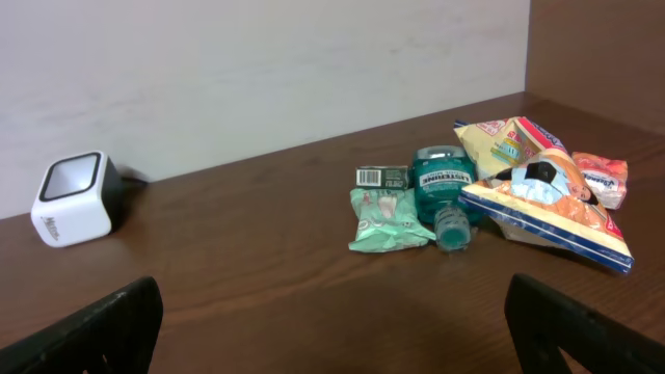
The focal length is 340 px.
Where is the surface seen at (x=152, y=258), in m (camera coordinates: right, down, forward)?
(-0.217, 0.089, 0.410)

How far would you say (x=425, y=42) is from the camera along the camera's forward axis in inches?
24.04

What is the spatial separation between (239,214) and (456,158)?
297 millimetres

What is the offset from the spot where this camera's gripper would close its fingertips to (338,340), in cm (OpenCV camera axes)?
(0.7, 9.1, 17.9)

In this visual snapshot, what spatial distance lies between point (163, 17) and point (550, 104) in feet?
2.199

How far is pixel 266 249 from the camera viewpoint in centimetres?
38.8

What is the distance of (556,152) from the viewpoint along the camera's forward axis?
12.20 inches

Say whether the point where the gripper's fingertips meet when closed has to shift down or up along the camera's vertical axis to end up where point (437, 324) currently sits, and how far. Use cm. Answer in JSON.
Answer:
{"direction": "down", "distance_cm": 7.8}

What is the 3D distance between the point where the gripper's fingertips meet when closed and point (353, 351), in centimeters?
19.4

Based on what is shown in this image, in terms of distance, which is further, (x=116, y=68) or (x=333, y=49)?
(x=333, y=49)

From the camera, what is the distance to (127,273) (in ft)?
1.288

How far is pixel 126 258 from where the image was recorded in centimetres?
41.9

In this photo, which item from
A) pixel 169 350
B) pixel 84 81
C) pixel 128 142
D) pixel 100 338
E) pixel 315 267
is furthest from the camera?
pixel 128 142

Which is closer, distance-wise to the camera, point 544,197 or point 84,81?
point 544,197

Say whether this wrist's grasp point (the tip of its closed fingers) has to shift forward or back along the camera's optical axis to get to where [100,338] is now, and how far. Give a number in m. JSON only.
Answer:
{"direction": "back", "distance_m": 0.027}

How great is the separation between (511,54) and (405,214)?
0.506 meters

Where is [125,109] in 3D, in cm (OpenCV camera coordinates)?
(-31.7, -11.8, 51.9)

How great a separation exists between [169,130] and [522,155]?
51.2 centimetres

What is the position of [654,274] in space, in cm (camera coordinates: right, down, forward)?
(26.9, 7.4, 27.7)

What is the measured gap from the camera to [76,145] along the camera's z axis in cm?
52.7

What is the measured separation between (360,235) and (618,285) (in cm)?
21.9

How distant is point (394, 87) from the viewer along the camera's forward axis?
0.633 m

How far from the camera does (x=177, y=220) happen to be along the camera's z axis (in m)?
0.475

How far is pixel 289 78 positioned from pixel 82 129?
333mm

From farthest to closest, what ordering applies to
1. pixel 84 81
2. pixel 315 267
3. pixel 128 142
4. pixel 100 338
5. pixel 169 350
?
pixel 128 142
pixel 84 81
pixel 315 267
pixel 169 350
pixel 100 338

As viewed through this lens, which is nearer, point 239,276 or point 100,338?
point 100,338

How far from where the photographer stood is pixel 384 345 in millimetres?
263
